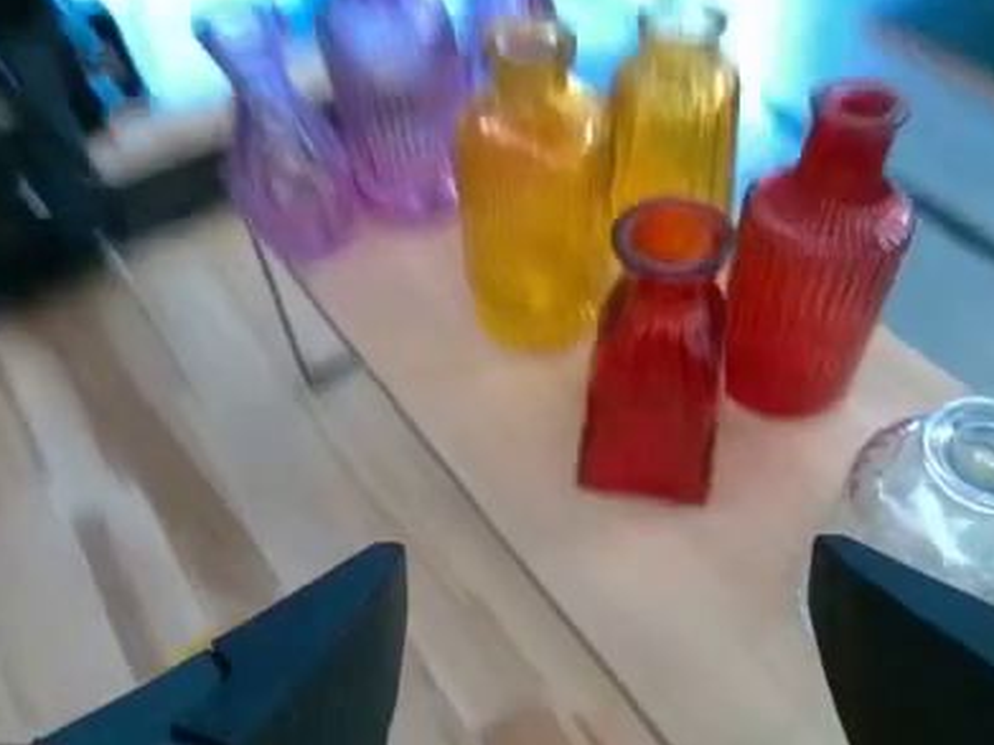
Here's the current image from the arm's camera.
[request] Is the red vase at pixel <824, 237> on the left or right of the gripper as seen in the photo? Answer in a sentence.
[reply] I'm going with right.
[request] Which direction, up or down in its own view, must the hand go to point right at the yellow vase at pixel <530, 136>? Answer in a sentence.
[reply] The gripper should go up.
[request] Should you shift left or right to be lined up with the yellow vase at pixel <530, 136>? Tell me briefly.
[reply] My answer: left.
[request] Determine if the end effector, advanced 30 centimetres along its pointing direction, would still be short of the red vase at pixel <824, 237>. Return a boolean.
[reply] False
[request] Robot self-check: advance 10 centimetres in gripper direction; still short of the yellow vase at pixel <530, 136>? Return a boolean.
[reply] True
[request] To center the gripper's aim on the red vase at pixel <824, 237>, which vertical direction in the camera picture? Answer in a sentence.
[reply] Head up to aim at the red vase at pixel <824, 237>.
